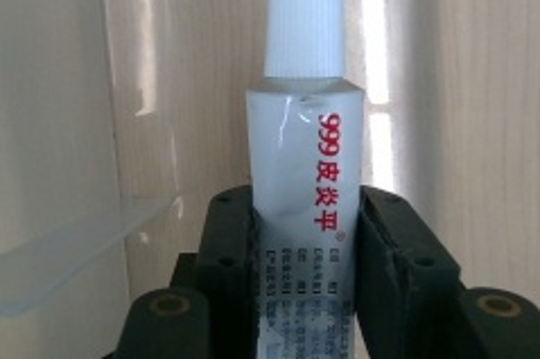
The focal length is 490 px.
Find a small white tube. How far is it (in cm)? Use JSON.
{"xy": [303, 100], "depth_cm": 8.3}
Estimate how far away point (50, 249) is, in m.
0.152
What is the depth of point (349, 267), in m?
0.093
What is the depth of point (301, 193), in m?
0.087
